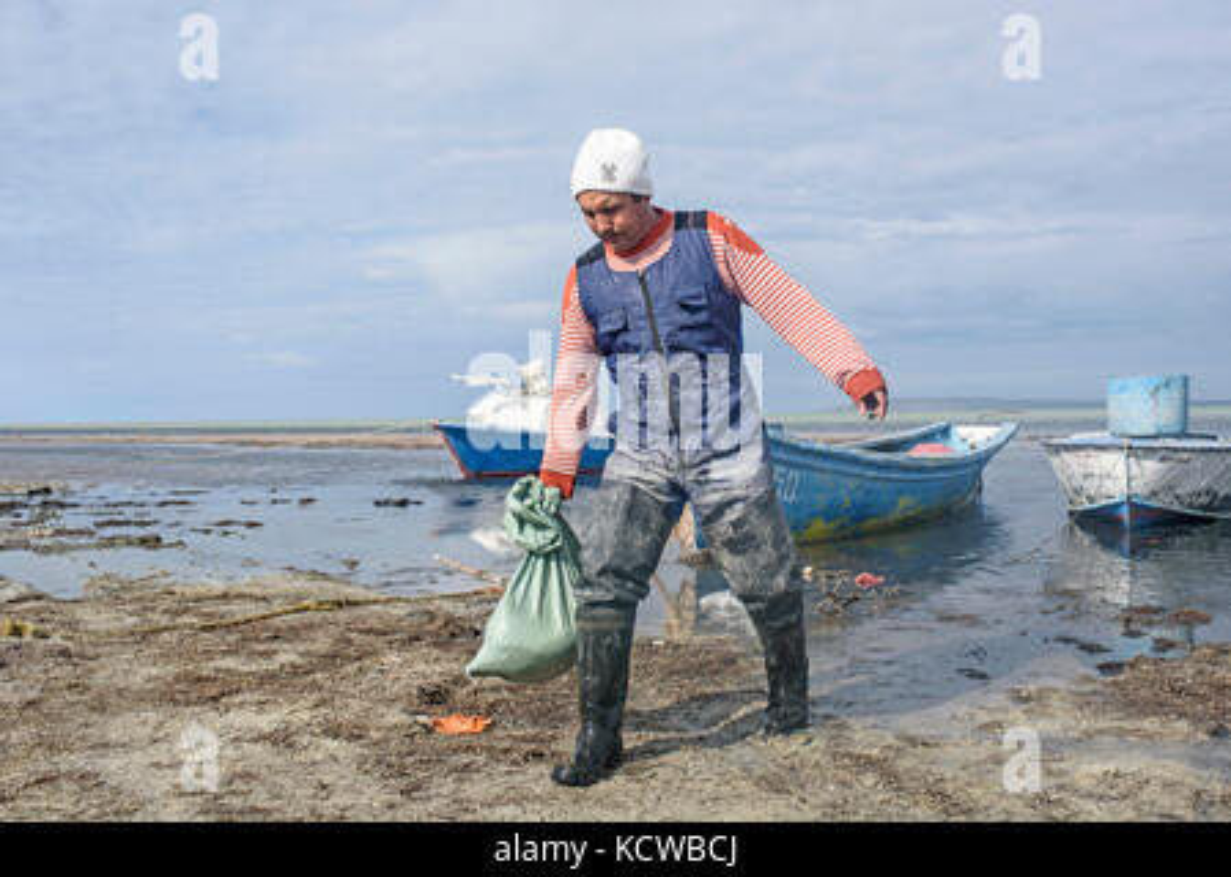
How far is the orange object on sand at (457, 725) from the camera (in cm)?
423.4
